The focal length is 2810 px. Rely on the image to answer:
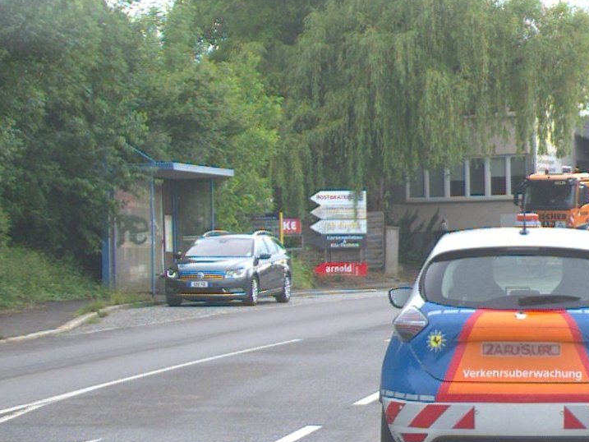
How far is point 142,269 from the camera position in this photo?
60906 millimetres

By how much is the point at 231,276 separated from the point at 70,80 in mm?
6746

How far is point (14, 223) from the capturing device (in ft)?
190

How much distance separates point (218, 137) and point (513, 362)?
49398 millimetres

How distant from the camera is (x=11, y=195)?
52.0m

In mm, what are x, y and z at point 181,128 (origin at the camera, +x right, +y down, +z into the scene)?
(-2547, -2075, 64004)

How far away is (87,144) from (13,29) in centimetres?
1162

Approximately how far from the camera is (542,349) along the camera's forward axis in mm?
15863

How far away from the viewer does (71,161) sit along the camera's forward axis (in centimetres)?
5925

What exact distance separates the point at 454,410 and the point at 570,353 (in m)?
0.73

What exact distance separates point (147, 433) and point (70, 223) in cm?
3922

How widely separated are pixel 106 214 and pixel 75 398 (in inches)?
1373

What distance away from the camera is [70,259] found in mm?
57406

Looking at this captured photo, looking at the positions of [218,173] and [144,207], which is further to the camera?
[218,173]

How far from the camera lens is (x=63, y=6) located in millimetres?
50153

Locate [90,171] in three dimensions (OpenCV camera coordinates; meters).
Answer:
(-4.29, -1.04, 59.71)

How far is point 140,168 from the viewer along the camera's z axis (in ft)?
196

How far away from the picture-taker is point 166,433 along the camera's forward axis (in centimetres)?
2077

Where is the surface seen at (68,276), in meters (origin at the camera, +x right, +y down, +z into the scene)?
(-4.51, 1.11, 56.78)
